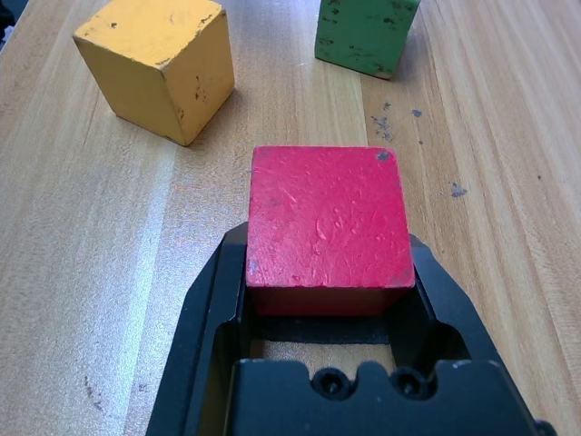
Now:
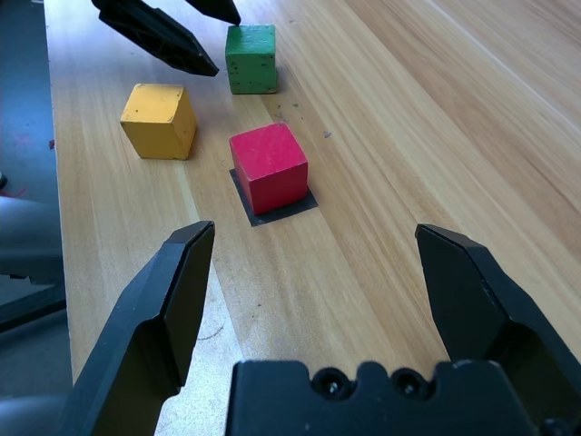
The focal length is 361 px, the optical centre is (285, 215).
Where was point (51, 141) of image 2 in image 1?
hidden
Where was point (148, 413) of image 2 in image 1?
on the gripper
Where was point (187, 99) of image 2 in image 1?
[224, 35]
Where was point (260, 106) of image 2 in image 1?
[353, 95]
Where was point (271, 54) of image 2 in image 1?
[411, 5]
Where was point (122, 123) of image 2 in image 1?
[77, 41]
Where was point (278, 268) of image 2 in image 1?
out of view
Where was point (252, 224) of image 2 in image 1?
hidden
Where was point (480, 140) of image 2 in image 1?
out of view
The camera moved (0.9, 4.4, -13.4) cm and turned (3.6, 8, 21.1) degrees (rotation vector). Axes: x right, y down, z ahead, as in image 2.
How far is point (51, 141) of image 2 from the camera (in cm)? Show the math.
In image 1: hidden, so can't triangulate
Estimated depth ≈ 128.1 cm
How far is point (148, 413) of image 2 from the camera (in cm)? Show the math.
In image 1: it moves with the camera, so can't triangulate
Estimated depth ≈ 8.0 cm
